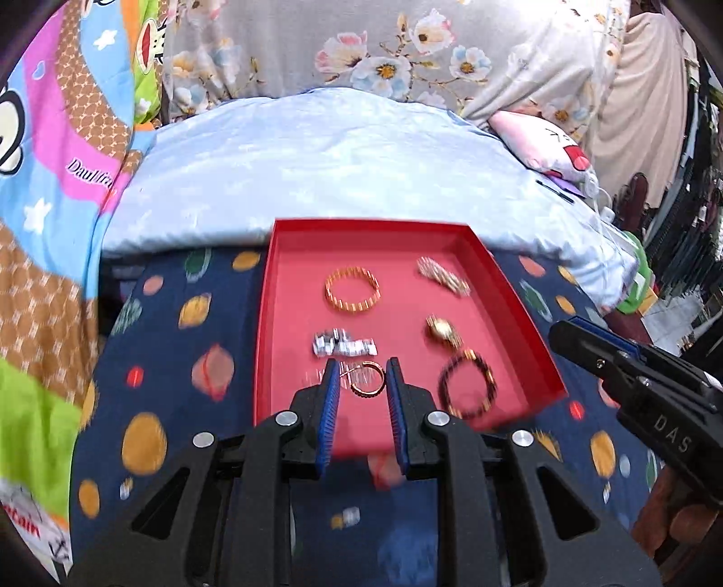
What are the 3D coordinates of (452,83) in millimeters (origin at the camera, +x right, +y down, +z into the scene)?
(343, -799, 795)

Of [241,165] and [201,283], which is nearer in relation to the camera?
[201,283]

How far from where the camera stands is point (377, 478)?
16.8 cm

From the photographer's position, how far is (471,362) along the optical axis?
0.249 meters

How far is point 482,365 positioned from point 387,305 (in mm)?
115

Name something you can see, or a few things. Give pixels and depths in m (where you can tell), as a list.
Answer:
- pale blue quilt (339,171): 0.422 m
- pale chain bracelet (443,277)
- gold bangle (353,289)
- gold watch (443,332): 0.254 m
- red tray (267,316)
- navy planet-print cloth (180,361): 0.210 m

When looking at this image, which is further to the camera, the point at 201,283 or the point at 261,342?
the point at 201,283

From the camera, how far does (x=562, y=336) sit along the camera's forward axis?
12.3cm

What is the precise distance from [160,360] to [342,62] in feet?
3.359

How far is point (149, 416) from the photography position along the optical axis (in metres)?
0.167

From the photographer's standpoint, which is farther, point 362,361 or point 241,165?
point 241,165

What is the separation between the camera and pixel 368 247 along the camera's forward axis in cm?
33.4

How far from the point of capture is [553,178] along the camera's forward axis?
73.7cm

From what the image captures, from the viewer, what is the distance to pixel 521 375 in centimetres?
23.7

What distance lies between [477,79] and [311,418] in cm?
119.1

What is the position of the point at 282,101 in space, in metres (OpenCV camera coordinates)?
(-0.271, -0.657, 0.757)

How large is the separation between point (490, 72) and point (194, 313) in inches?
47.20

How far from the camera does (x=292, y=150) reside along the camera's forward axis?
18.52 inches
